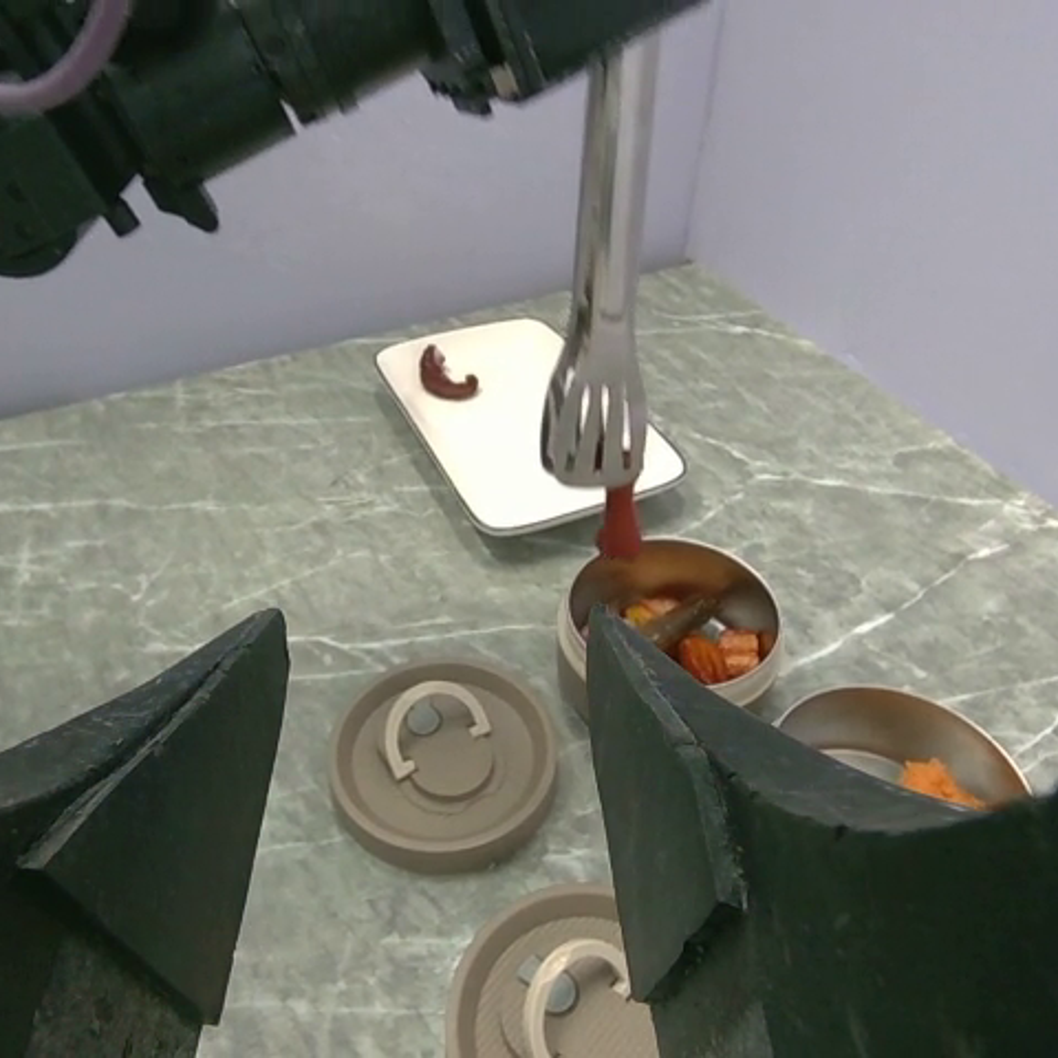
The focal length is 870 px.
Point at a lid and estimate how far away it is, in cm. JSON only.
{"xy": [448, 748], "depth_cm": 43.2}
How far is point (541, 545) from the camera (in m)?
0.568
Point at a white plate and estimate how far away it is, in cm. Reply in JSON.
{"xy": [481, 439], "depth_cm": 64.3}
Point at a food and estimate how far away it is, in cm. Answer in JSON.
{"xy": [437, 384], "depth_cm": 68.8}
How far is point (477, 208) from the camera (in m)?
0.793
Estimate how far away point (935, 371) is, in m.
0.650
